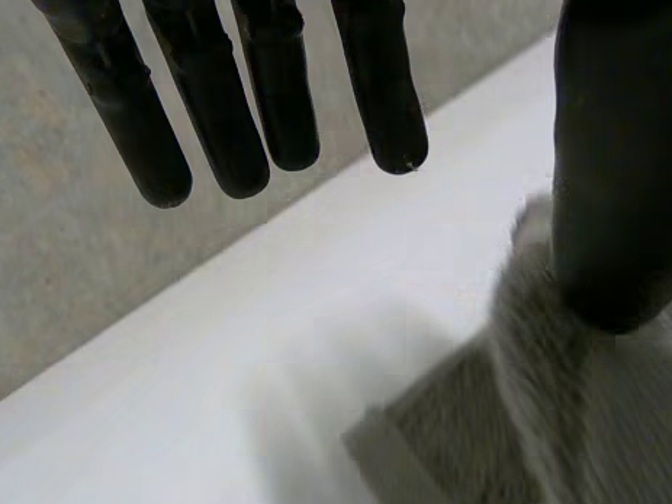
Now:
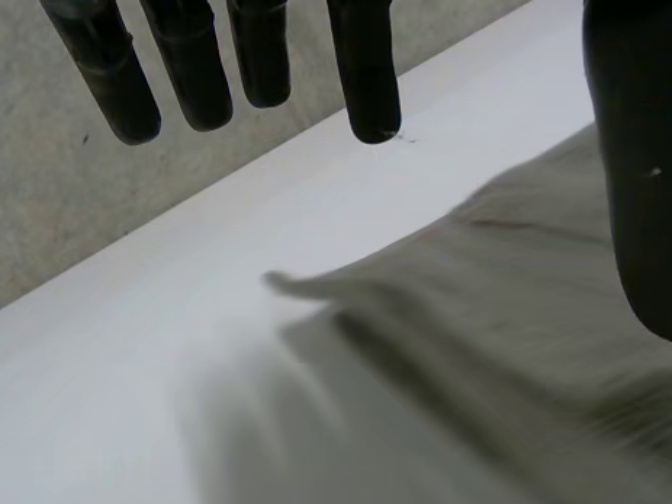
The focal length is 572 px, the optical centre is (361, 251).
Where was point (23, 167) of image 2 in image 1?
[114, 191]
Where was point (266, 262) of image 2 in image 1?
[367, 283]
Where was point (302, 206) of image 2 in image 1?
[402, 219]
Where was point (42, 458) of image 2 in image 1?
out of view
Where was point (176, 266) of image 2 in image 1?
[269, 289]
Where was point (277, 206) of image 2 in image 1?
[374, 220]
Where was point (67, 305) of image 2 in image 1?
[160, 332]
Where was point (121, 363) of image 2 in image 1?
[217, 399]
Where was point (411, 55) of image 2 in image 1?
[506, 47]
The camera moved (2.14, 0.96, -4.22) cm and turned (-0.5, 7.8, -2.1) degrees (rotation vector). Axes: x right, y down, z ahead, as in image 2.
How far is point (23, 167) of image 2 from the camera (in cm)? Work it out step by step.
In image 1: (114, 191)
Lens distortion: small
With the camera's turn undone = (114, 191) rotated by (0.5, -7.8, 2.1) degrees = (18, 170)
Disparity in x = 18 - 23 = -5 px, too small to triangulate
Depth by eye ≈ 52.9 cm
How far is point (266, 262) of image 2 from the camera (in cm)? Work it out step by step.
In image 1: (367, 283)
Lens distortion: small
With the camera's turn undone = (367, 283) rotated by (0.5, -7.8, 2.1) degrees = (288, 277)
Disparity in x = 288 - 266 = 22 px
Pixels from centre = 288 - 361 = -73 px
Depth = (focal length × move right - pixels from centre × move ahead) / disparity = (572 × 2.14 - (-73) × (-4.22)) / 22 = (1224.08 - 308.06) / 22 = 916.02 / 22 = 41.6 cm
